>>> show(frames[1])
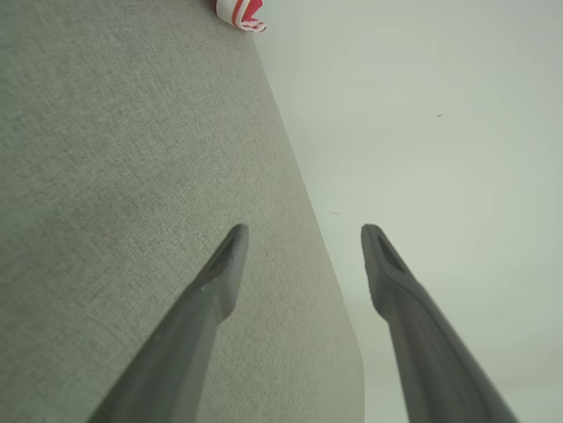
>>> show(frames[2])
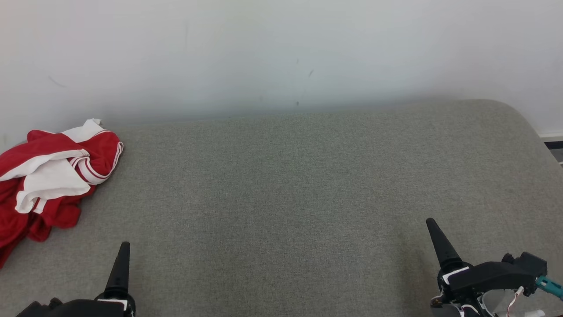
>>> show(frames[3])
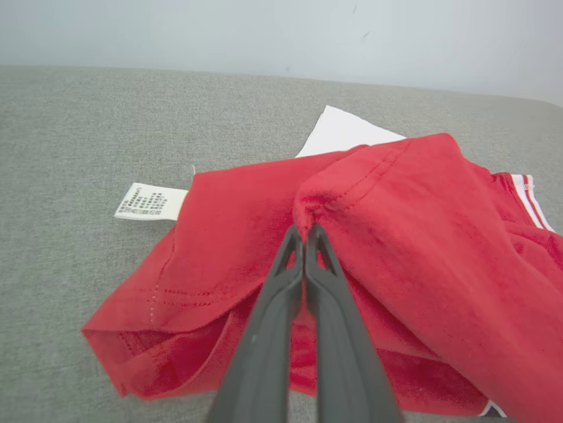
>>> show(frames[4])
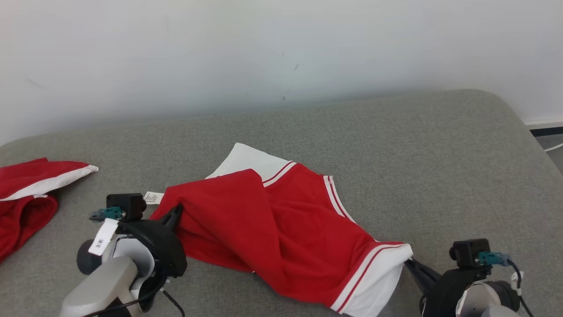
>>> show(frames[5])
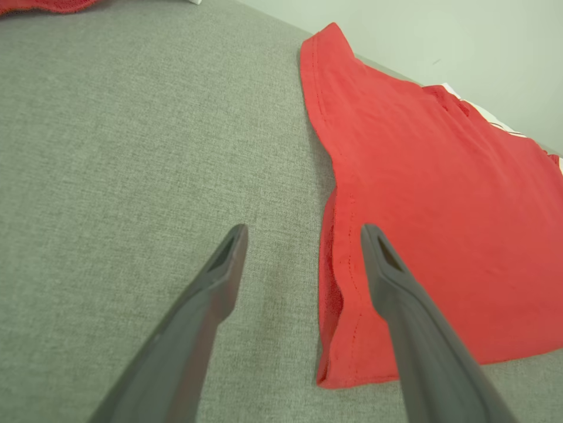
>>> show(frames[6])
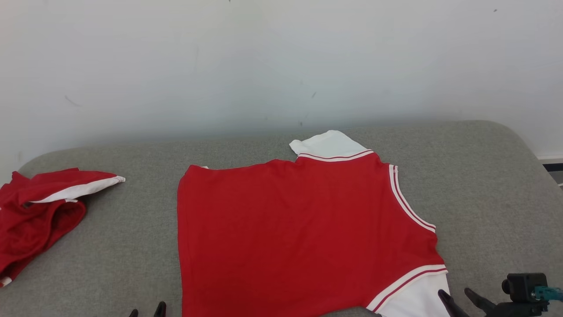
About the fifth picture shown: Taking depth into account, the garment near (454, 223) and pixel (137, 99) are twenty-four centimetres apart.
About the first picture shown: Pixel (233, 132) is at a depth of twenty-three centimetres.
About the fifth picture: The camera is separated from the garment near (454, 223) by twenty-one centimetres.
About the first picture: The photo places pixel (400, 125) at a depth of fifty-one centimetres.
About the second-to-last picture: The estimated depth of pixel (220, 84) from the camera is twenty-one centimetres.
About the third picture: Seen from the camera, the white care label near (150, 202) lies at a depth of seventeen centimetres.
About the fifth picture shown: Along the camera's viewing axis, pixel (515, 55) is fifty-one centimetres out.
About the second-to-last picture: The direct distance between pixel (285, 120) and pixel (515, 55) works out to fifty-nine centimetres.
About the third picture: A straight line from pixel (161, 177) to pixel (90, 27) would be thirty-two centimetres long.
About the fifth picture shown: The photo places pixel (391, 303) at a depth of eight centimetres.
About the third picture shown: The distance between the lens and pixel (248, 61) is forty-four centimetres.
